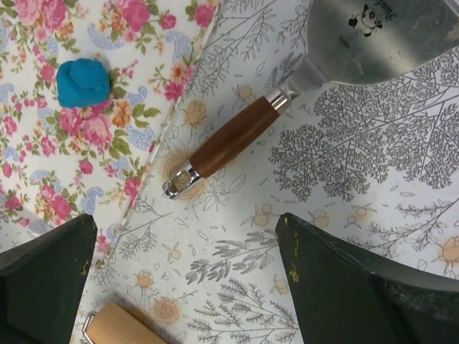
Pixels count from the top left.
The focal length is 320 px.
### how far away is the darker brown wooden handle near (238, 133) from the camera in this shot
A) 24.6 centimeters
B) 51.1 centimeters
A

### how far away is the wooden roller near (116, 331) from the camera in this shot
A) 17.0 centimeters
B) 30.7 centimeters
B

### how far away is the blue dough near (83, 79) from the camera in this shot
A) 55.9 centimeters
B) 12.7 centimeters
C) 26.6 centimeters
C

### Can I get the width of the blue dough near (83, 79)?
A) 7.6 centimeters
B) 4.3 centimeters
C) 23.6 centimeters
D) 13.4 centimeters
B

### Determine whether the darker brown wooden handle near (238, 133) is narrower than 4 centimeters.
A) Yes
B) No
A

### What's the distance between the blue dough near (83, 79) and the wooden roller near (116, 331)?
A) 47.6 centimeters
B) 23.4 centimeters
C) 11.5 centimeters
B

